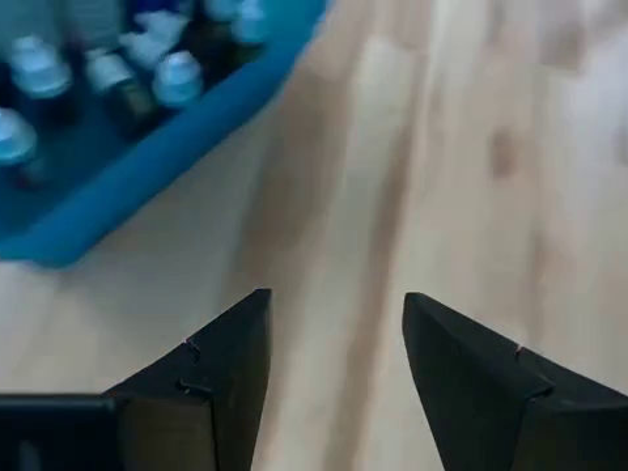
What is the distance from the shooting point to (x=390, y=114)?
0.272m

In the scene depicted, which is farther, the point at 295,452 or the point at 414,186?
the point at 414,186

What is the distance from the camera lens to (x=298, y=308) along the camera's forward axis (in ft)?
0.703

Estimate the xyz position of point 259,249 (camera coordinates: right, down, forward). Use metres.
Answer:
(-0.028, 0.007, 0.218)

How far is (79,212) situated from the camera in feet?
0.492

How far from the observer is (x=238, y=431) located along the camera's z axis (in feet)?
0.225

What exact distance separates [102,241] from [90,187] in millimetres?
64

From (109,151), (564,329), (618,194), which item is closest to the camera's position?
(109,151)

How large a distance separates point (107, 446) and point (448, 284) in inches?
9.02

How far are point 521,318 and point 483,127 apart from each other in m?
0.129

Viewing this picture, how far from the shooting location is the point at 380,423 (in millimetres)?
207

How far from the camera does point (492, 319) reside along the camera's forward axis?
0.799ft

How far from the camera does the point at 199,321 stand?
199 mm

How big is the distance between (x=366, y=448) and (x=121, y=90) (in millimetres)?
210

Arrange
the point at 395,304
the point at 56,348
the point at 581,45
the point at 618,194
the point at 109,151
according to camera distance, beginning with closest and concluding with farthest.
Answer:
the point at 56,348, the point at 109,151, the point at 395,304, the point at 618,194, the point at 581,45

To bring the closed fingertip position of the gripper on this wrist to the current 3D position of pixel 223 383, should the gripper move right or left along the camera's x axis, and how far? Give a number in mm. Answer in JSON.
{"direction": "left", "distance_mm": 22}

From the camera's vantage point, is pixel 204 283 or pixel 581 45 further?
pixel 581 45

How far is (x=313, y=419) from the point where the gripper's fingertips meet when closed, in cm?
11.2

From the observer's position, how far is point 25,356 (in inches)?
6.85

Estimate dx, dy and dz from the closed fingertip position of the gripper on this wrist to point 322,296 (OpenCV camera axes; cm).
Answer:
(-0.4, 1.1, 11.0)

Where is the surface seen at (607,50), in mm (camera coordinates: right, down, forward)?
(249, -157, 360)

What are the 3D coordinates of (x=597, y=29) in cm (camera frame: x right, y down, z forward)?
(24.4, -17.7, 36.6)

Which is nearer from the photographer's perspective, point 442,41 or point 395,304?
point 395,304

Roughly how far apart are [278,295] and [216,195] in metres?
0.061

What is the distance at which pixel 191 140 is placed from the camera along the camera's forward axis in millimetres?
185

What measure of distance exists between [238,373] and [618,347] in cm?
28.5

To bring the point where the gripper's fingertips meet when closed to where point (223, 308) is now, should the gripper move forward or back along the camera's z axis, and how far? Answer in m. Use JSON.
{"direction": "forward", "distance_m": 0.094}
